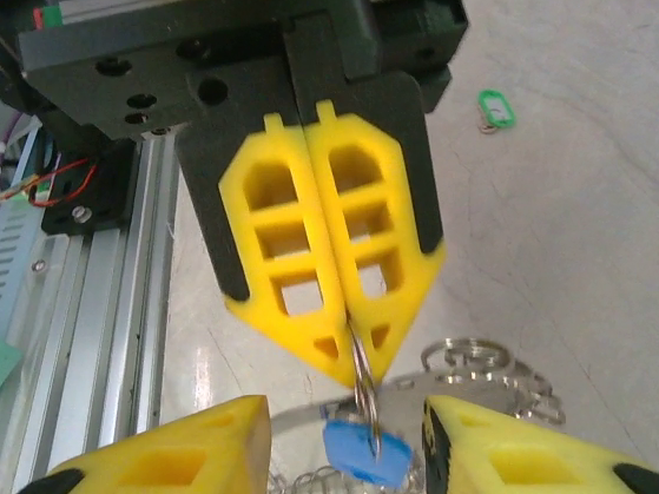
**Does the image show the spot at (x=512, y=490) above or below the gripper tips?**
below

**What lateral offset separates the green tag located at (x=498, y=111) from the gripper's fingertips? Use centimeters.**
13.1cm right

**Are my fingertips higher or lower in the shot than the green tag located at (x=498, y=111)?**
lower

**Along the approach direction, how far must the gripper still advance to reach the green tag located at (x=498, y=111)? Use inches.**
13.1in

